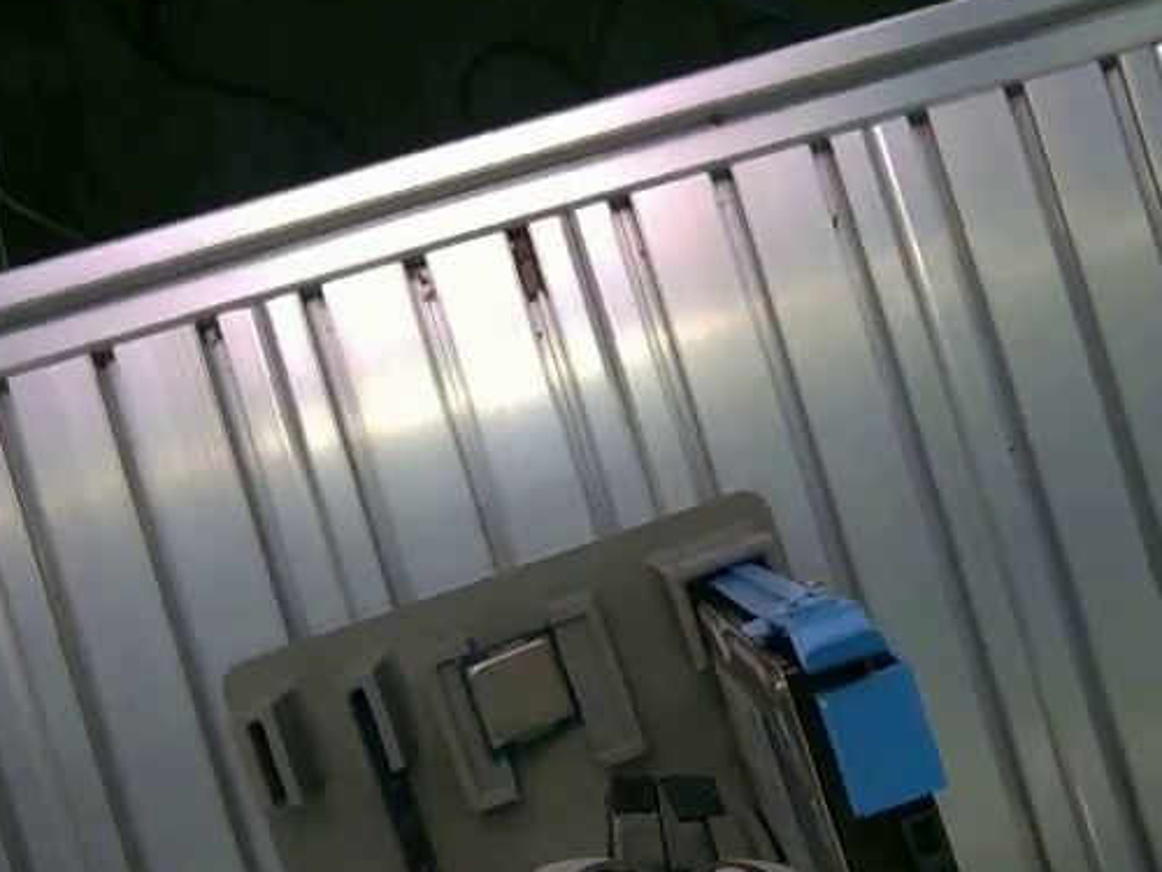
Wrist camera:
Does the square metal processor chip measure less than 0.81 inches from side to side? Yes or no?
Answer:
No.
